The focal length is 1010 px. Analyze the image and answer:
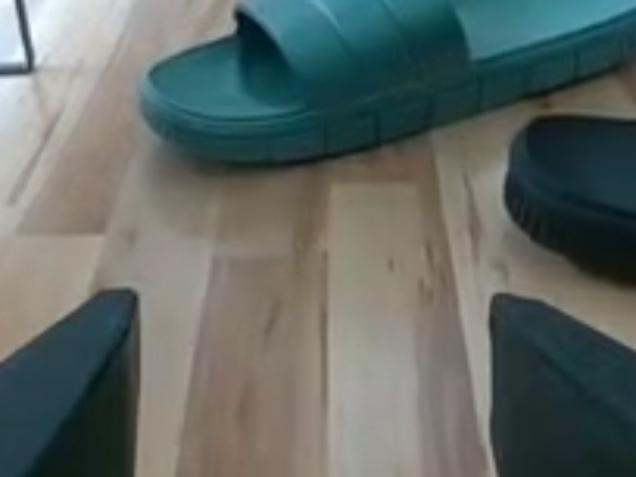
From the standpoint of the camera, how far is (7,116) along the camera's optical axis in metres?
0.51

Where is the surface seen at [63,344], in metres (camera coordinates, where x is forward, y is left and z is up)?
(0.090, 0.023, -0.009)

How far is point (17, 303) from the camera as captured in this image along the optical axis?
37.3 cm

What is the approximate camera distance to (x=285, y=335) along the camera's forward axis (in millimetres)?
352

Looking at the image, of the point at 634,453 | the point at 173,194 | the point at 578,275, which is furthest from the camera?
the point at 173,194

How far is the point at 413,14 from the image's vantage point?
435 mm

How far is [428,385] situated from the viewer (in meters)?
0.33

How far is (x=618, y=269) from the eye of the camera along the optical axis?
1.193 ft

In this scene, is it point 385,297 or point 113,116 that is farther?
point 113,116

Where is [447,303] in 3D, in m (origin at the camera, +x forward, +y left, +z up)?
(0.361, -0.044, -0.022)

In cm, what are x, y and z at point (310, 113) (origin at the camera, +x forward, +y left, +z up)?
(43.3, 0.4, 5.4)

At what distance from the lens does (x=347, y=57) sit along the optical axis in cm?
43.2

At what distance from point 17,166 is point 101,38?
0.487 ft

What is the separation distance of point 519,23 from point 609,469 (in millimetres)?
428

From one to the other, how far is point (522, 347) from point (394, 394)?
0.23 meters

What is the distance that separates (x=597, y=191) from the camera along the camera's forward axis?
0.36 meters

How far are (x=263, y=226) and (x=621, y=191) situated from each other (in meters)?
0.14

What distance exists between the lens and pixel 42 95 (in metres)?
0.52

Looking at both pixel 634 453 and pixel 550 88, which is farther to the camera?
pixel 550 88

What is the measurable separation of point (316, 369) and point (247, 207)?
10.4cm

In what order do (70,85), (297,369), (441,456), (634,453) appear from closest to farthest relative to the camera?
(634,453), (441,456), (297,369), (70,85)

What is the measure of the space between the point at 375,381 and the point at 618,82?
0.780 ft

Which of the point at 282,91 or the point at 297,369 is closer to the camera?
the point at 297,369
